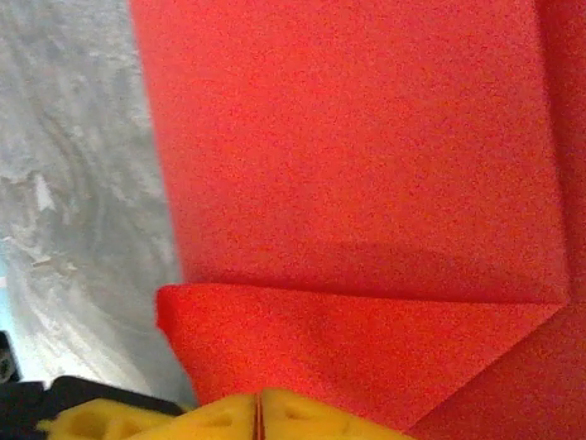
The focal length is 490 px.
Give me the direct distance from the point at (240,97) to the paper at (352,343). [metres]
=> About 0.058 m apart.
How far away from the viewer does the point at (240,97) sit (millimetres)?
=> Estimated at 111 mm.
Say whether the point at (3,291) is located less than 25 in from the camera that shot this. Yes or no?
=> yes
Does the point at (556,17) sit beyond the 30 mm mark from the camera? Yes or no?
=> yes
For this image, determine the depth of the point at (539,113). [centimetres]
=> Roughly 6.9 cm.
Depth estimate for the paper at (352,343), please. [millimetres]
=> That's 99 mm.
